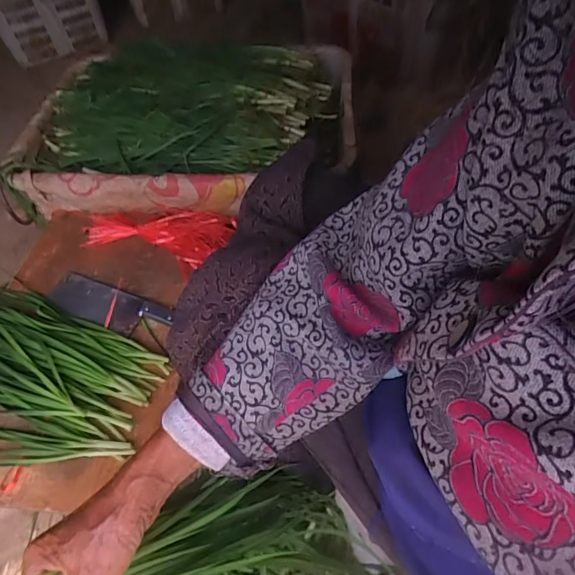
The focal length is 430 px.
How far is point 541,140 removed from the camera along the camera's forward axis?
20.4cm

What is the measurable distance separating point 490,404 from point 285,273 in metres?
0.206

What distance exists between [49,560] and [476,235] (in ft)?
1.207

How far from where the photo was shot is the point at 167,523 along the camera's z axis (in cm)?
41.3

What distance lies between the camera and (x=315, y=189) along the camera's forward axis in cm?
55.6

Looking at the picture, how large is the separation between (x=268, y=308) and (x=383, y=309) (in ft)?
0.316

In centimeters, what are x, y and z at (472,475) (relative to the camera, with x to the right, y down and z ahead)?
(10.6, 10.8, 24.8)

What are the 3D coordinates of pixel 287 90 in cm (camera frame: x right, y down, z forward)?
(0.1, -41.3, 90.7)

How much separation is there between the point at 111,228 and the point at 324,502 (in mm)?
599

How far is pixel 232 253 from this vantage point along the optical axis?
0.486 meters

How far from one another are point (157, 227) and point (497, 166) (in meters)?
0.669

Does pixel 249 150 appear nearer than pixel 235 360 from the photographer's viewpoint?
No

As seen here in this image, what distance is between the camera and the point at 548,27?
0.198 metres

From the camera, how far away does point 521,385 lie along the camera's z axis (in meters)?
0.216

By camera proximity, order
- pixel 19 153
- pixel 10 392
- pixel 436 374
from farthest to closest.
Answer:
pixel 19 153 > pixel 10 392 > pixel 436 374

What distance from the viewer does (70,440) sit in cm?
58.2

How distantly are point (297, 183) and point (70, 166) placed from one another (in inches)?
21.78

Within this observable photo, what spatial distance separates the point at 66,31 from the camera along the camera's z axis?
2.118 metres

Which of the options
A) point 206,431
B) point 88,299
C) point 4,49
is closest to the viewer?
point 206,431

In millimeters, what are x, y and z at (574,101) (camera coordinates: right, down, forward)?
(129, -83, 194)

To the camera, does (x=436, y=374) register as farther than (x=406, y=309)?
No

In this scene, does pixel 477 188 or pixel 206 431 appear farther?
pixel 206 431

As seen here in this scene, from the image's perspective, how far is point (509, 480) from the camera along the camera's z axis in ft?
0.746
